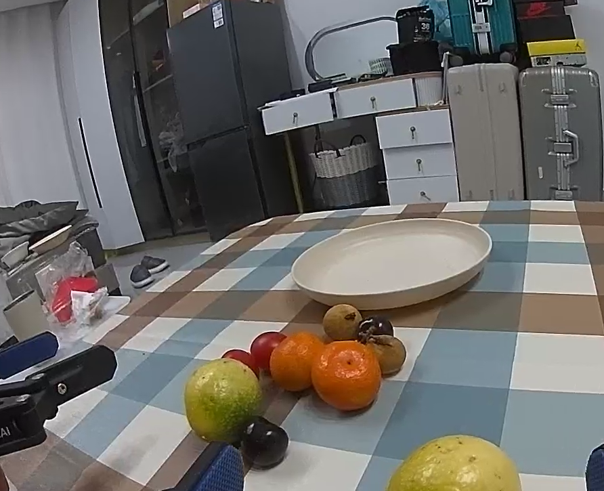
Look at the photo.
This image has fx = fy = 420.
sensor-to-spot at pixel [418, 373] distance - 0.28 meters
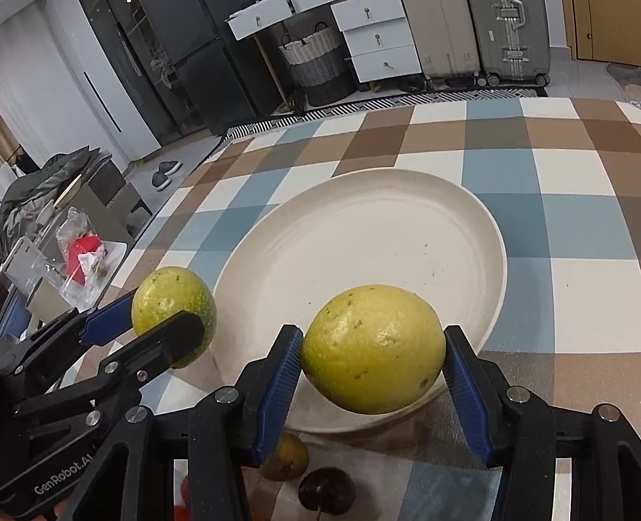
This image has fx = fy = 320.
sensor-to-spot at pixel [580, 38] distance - 1.16 meters
